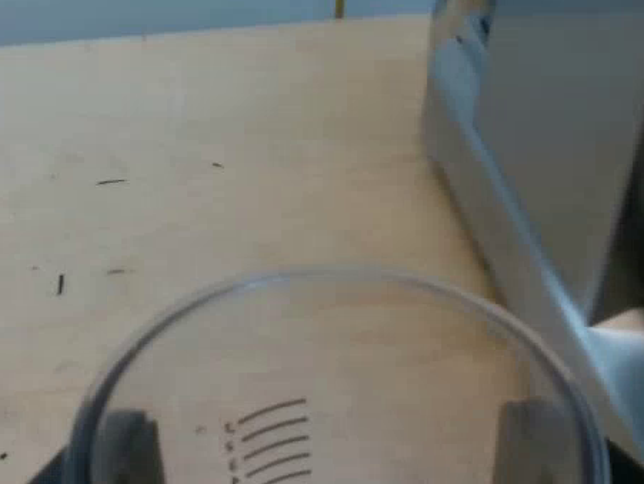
<question>I want to know how far the spot at 22,291 is from the camera. [mm]</question>
<answer>341 mm</answer>
<question>Which is farther from the spot the photo was taken from, the spot at 53,433 or the spot at 359,243?</question>
<answer>the spot at 359,243</answer>
<question>Quick one: depth of the spot at 571,360 (mm)?</question>
<answer>265 mm</answer>
<question>Looking at this photo, is the spot at 310,192 or the spot at 510,117 farther from where the picture was taken?</question>
<answer>the spot at 310,192</answer>
<question>Depth reading at the spot at 82,187 (mm)?</question>
<answer>393 mm</answer>
